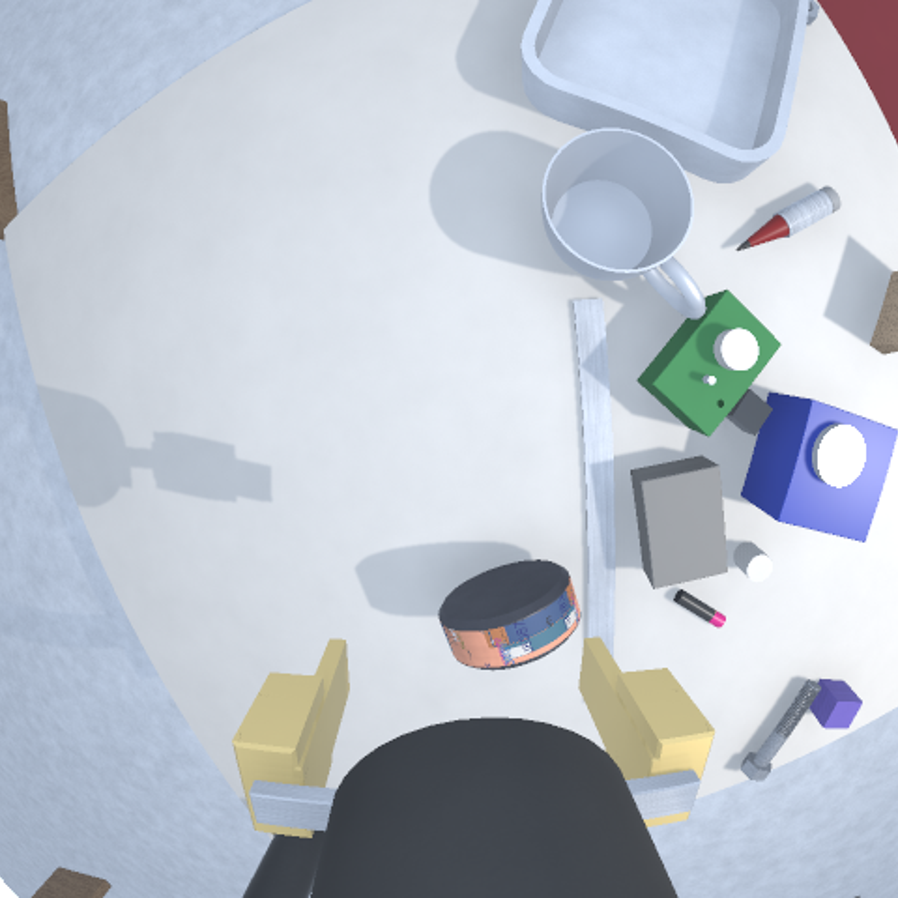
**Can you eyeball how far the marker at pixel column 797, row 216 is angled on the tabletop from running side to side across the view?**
Approximately 31 deg

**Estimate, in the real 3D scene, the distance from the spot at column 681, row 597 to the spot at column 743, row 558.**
Approximately 5.1 cm

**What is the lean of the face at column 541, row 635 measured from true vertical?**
Approximately 62 deg

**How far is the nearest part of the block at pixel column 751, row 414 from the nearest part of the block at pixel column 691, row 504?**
Approximately 3.1 cm

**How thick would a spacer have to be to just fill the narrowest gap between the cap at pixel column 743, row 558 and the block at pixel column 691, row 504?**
Approximately 1.8 cm

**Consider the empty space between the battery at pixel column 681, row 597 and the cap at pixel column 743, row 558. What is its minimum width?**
Approximately 3.5 cm

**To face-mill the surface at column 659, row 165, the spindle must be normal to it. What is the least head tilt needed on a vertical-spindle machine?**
Approximately 88 deg

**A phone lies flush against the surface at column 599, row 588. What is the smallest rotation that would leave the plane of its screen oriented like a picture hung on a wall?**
Approximately 89 deg

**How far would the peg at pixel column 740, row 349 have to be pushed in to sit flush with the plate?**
Approximately 1.3 cm

